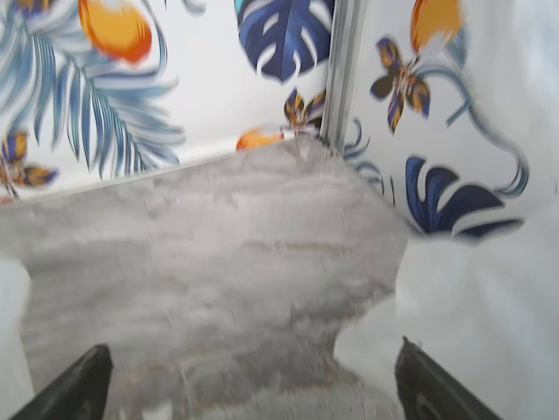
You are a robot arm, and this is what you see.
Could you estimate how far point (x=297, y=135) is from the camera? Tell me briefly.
Depth: 53 centimetres.
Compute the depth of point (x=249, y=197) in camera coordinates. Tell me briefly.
Approximately 41 centimetres.
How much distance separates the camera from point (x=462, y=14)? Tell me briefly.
26 centimetres or so.
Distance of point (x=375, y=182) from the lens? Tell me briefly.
43 centimetres from the camera.
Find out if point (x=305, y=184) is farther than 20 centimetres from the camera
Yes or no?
yes
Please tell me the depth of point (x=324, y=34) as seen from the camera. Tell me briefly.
Depth: 44 centimetres.
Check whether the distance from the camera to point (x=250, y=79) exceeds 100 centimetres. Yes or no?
no
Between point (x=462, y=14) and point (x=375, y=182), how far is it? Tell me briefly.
Approximately 21 centimetres.
